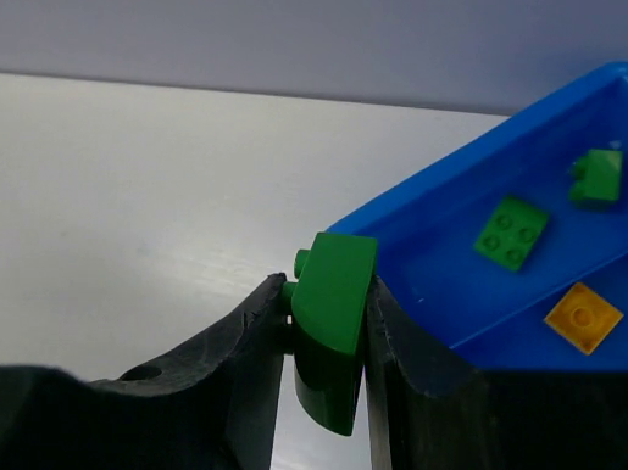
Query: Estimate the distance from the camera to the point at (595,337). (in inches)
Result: roughly 10.9 inches
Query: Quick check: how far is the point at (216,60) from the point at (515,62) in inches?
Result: roughly 8.9 inches
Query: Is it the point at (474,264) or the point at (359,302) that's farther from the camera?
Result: the point at (474,264)
